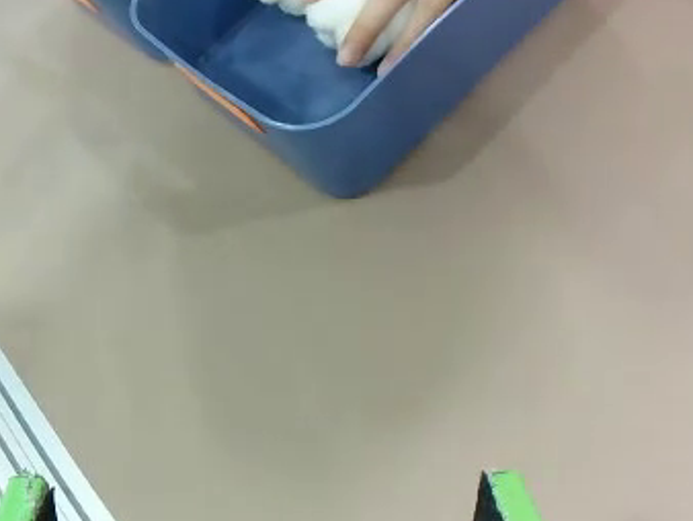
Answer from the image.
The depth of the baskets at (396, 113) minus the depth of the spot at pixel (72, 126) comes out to -14.0 cm.
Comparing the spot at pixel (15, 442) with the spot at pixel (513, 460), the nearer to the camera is the spot at pixel (513, 460).
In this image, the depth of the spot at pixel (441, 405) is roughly 41.2 cm.
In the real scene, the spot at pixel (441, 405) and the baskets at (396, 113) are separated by 16.7 cm, point to point.
